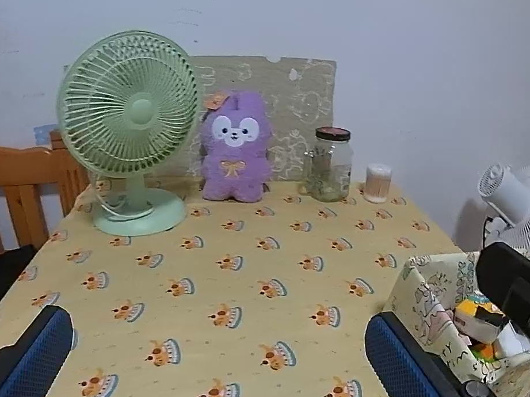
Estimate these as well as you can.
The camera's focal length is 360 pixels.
[request] To pick up the purple plush toy, how wide is it across?
Options: 124 mm | 61 mm | 30 mm
[reply] 124 mm
[request] Please report the distance between the lens and the purple plush toy.
Options: 682 mm | 1462 mm | 3132 mm
[reply] 682 mm
[request] need distance the green desk fan seen at <127, 105> to the purple plush toy seen at <236, 131>
Options: 174 mm | 109 mm | 276 mm | 439 mm
[reply] 276 mm
[request] Give the true size of the purple plush toy along its longest axis.
Options: 55 mm | 27 mm | 111 mm | 224 mm
[reply] 224 mm
